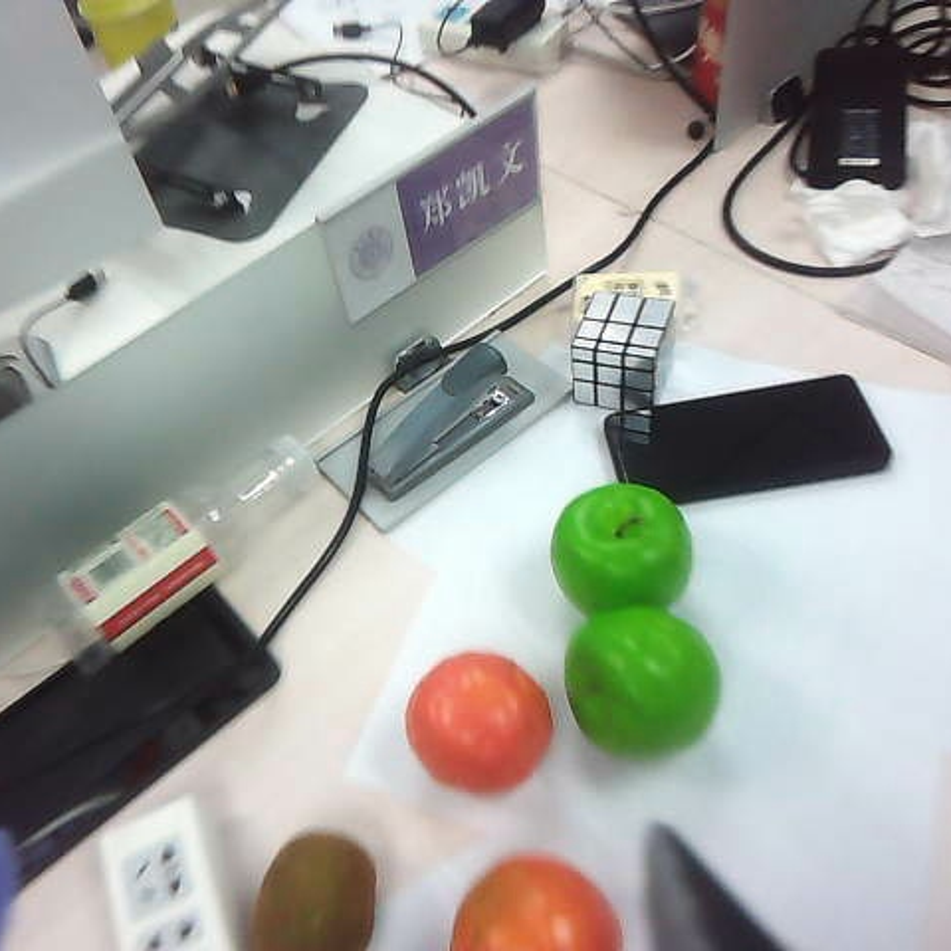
the white power strip at (159, 860) height off gripper centerline, wrist view:
0.330 m down.
fingers to the apple at (621, 549) forward along the gripper's pointing direction:
0.350 m.
the kiwi horizontal side vs hand:
Left.
the white power strip at (159, 860) lateral offset from the gripper axis:
0.124 m to the left.
